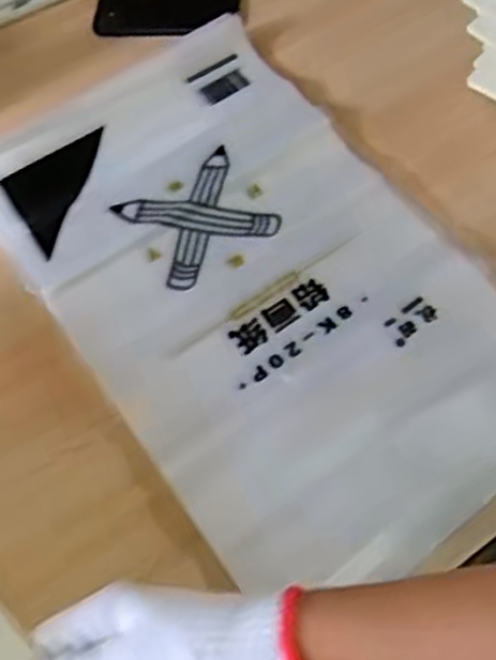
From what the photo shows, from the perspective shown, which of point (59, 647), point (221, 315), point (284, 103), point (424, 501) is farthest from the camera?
point (284, 103)

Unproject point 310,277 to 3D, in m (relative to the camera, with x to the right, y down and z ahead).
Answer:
(0.050, -0.043, 0.657)

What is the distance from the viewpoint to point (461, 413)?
0.600 meters

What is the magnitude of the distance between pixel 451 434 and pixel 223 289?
0.211 metres

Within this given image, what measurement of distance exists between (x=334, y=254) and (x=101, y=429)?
0.225 meters

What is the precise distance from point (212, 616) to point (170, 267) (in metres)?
0.327

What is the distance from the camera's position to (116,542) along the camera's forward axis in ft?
1.928

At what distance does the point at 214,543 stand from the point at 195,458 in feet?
0.201

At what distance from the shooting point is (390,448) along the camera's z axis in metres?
0.602

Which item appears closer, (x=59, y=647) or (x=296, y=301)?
(x=59, y=647)

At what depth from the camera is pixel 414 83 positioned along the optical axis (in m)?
0.779

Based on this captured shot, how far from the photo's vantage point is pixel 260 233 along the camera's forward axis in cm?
67.7

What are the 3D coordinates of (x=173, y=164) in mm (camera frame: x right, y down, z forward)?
(-66, -146, 711)

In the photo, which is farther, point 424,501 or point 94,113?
point 94,113

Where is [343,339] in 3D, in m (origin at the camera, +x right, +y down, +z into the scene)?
(0.075, 0.007, 0.637)

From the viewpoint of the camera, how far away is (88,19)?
81.9cm

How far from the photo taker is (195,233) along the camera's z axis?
2.242 feet

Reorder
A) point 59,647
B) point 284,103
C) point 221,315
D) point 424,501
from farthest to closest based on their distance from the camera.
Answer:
1. point 284,103
2. point 221,315
3. point 424,501
4. point 59,647

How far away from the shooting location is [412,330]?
0.625 metres

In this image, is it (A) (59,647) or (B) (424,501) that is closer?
(A) (59,647)

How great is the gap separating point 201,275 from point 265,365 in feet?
0.312

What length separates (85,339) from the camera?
0.650m

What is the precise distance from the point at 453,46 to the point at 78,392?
1.592ft
